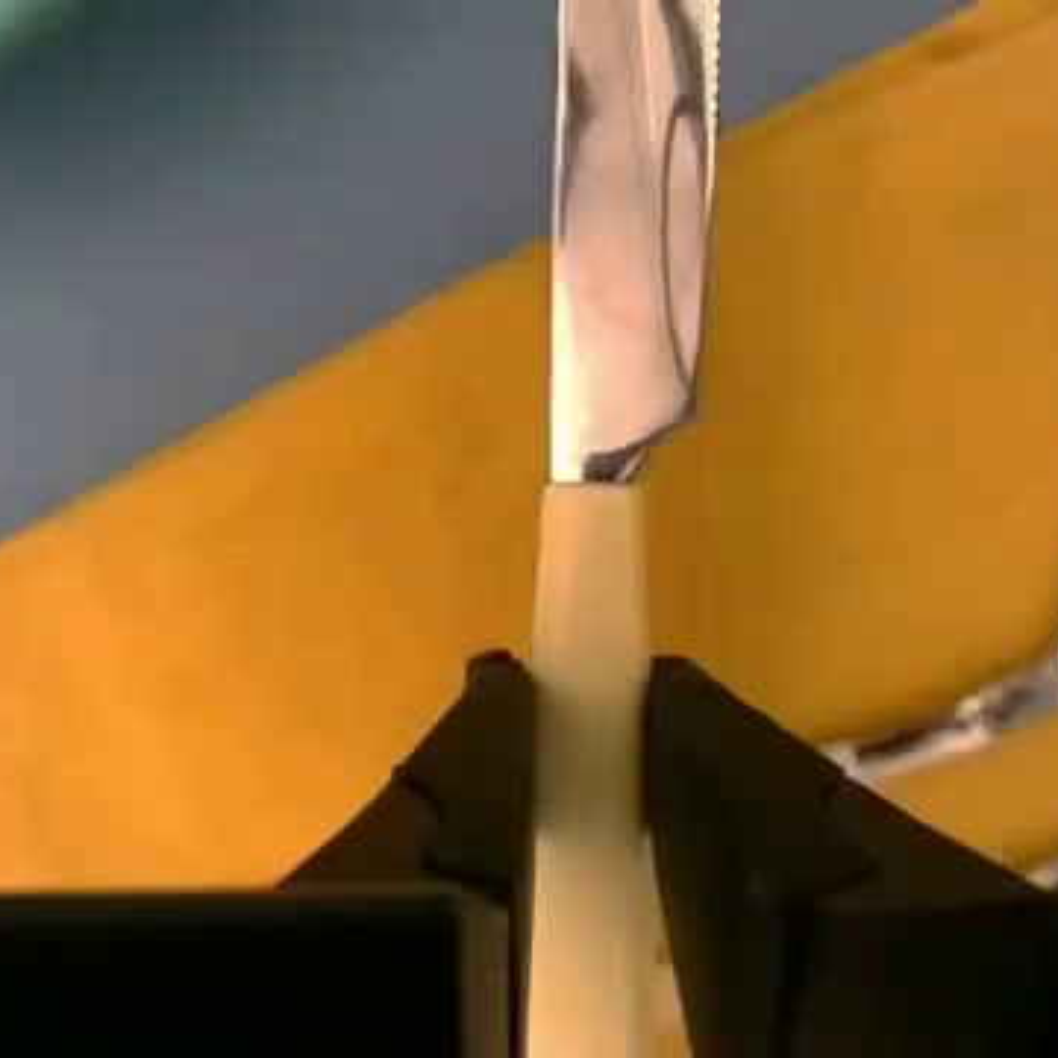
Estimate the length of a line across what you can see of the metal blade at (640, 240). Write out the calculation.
Physical size ≈ 1.5 cm
Opposite edges: (552, 238), (705, 243)
Size in the image = √((705 − 552)² + (243 − 238)²) = 153 px
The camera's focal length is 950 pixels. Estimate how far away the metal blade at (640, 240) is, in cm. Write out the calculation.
Distance from the camera = focal length × physical size / size in the image = 950 × 1.5 / 153 = 9.3 cm
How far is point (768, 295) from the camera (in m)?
0.10
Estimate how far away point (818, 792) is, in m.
0.07
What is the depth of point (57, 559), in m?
0.12
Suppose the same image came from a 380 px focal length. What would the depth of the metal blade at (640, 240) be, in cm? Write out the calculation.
Distance from the camera = focal length × physical size / size in the image = 380 × 1.5 / 153 = 3.7 cm
